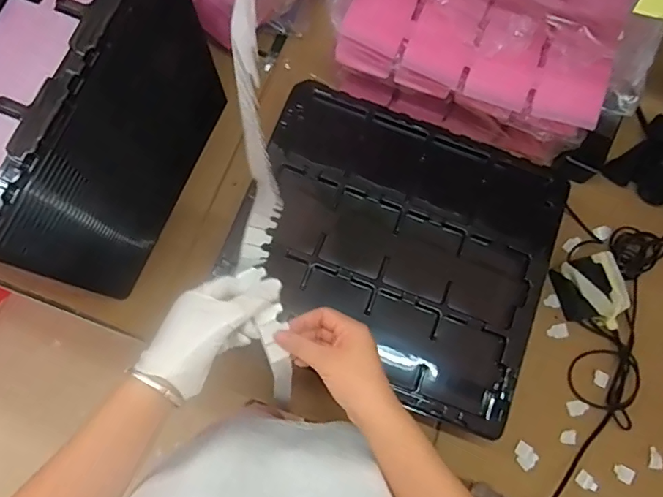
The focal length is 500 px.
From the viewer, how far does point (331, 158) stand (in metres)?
0.623

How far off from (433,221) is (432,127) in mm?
124

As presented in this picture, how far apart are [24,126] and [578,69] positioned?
1.883 ft

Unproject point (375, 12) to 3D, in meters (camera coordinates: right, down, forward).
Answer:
(0.053, -0.283, 0.595)

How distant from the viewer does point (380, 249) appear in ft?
1.971

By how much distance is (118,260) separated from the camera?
0.601 meters

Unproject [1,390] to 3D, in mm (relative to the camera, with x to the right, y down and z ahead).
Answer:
(-898, 387, 1354)

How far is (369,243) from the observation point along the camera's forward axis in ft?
1.976

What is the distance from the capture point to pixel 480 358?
0.575m

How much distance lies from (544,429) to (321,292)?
1.141 feet

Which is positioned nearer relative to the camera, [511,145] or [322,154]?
[322,154]

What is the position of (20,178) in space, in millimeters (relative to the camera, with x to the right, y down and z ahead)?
(-251, -56, 402)

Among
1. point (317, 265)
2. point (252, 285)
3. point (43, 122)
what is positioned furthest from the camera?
point (317, 265)

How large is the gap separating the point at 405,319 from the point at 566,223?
297 millimetres

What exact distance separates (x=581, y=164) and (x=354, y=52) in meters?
0.349

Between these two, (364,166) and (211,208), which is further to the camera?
(211,208)

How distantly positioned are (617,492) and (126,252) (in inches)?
26.74

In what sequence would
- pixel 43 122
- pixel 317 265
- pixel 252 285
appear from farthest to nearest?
pixel 317 265 → pixel 252 285 → pixel 43 122

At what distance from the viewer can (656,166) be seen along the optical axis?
0.707 meters

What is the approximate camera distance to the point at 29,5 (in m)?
0.437

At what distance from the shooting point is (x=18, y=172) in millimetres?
400

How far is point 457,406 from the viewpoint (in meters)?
0.560

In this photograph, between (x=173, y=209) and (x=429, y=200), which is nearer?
(x=429, y=200)
